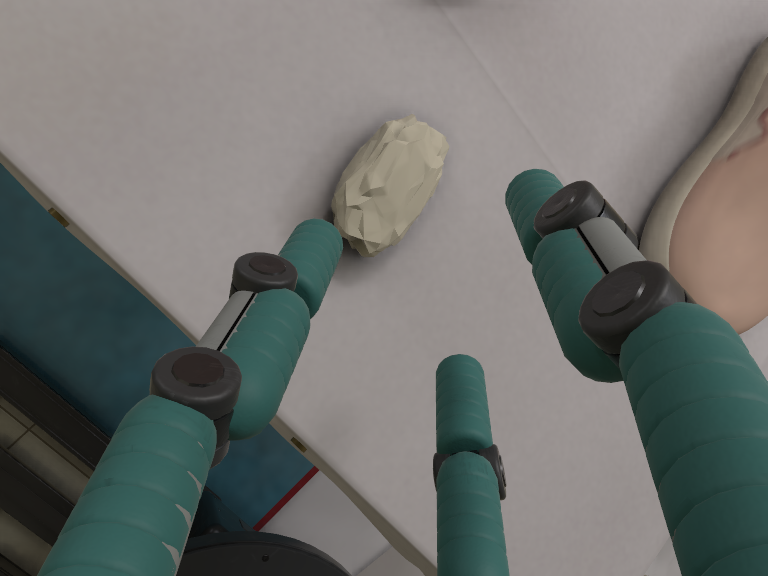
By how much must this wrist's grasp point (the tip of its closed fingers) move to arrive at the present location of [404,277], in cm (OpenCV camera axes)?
(-0.5, -0.7, 11.5)

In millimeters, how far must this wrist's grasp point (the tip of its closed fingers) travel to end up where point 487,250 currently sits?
140

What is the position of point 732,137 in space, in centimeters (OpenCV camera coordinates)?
(19.9, -8.6, 33.3)

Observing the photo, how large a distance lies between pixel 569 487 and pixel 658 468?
0.928 feet

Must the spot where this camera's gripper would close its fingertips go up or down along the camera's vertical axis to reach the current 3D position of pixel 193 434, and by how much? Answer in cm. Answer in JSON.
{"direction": "down", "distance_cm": 2.1}

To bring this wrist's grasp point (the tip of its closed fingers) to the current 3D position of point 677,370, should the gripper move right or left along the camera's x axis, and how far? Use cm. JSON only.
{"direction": "right", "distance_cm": 2.0}

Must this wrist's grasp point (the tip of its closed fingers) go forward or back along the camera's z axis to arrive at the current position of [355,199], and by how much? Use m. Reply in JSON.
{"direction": "forward", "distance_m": 0.078}

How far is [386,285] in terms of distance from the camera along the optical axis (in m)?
0.278

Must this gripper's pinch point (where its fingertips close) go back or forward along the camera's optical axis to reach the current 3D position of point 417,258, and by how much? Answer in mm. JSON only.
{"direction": "forward", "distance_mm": 117}

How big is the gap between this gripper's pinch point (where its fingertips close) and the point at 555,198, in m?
0.051

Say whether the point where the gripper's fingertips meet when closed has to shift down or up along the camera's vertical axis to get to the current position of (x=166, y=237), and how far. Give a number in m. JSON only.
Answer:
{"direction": "up", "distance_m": 0.023}

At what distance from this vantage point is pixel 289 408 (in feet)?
0.855

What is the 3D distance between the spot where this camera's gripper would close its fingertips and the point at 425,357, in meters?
0.124

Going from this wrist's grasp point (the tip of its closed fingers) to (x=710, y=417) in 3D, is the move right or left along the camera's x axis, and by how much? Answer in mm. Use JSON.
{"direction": "right", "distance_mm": 20}

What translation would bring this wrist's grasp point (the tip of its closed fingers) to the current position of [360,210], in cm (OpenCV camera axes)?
(-2.5, -3.5, 7.9)

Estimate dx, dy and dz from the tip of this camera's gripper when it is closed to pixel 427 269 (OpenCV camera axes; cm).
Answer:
(0.7, -1.1, 11.9)

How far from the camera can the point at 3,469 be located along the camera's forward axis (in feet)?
2.464

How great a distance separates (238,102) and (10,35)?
0.278 feet

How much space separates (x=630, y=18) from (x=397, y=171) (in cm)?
19.1

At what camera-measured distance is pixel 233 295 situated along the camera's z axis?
0.131 meters
